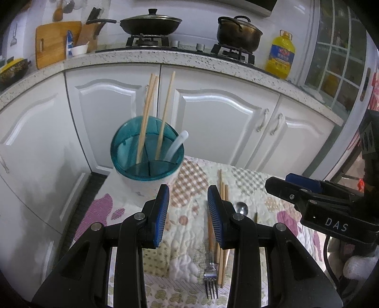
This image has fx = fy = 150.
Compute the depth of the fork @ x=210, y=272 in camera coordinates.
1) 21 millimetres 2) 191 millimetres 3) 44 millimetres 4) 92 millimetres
2
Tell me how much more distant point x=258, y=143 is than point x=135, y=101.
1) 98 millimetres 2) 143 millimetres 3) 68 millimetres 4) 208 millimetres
1
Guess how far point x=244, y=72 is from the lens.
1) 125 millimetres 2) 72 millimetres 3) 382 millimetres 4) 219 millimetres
3
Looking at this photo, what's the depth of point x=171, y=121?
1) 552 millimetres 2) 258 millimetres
1
